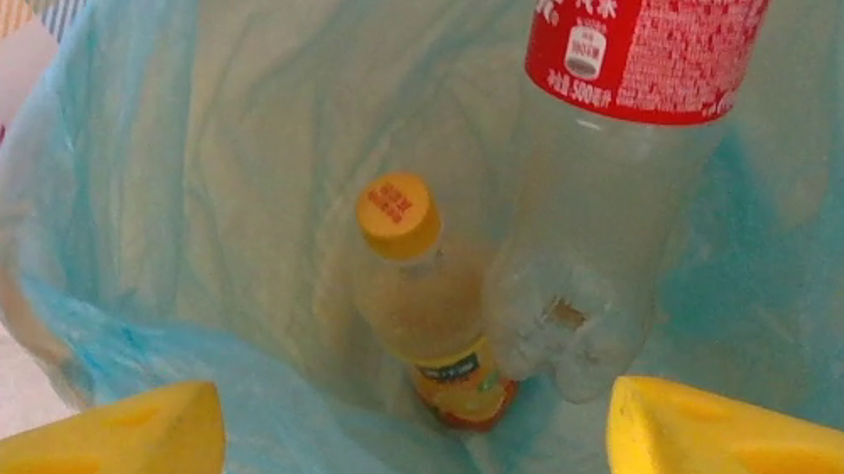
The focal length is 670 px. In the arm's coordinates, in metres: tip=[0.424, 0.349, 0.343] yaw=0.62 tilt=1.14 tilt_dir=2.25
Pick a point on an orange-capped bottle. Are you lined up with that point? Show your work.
Orange-capped bottle: at (421, 299)
Going straight down, the gripper lands at: (434, 468)
Gap right in the image ≈ -0.016 m
Gap up in the image ≈ 0.096 m
Image right, in the arm's axes = (cos(yaw), sin(yaw)) = (cos(0.62), sin(0.62)) = (0.814, 0.581)
Image up, in the arm's axes = (-sin(yaw), cos(yaw)) = (-0.581, 0.814)
Move = gap right × image right + gap up × image up = -0.016 × (0.814, 0.581) + 0.096 × (-0.581, 0.814) = (-0.069, 0.069) m
New position = tip + move = (0.424, 0.349) + (-0.069, 0.069) = (0.355, 0.418) m
Length of the move = √((-0.069)² + 0.069²) = 0.098 m
Lined up (within 0.02 m)? 0.098 ≥ 0.02, so no
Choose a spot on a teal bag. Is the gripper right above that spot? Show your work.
Teal bag: at (124, 145)
Going straight down, the gripper lands at: (434, 468)
Gap right in the image ≈ -0.082 m
Gap up in the image ≈ 0.085 m
Image right, in the arm's axes = (cos(yaw), sin(yaw)) = (cos(0.62), sin(0.62)) = (0.814, 0.581)
Image up, in the arm's axes = (-sin(yaw), cos(yaw)) = (-0.581, 0.814)
Move = gap right × image right + gap up × image up = -0.082 × (0.814, 0.581) + 0.085 × (-0.581, 0.814) = (-0.116, 0.022) m
New position = tip + move = (0.424, 0.349) + (-0.116, 0.022) = (0.308, 0.371) m
Length of the move = √((-0.116)² + 0.022²) = 0.118 m
Lined up (within 0.02 m)? 0.118 ≥ 0.02, so no
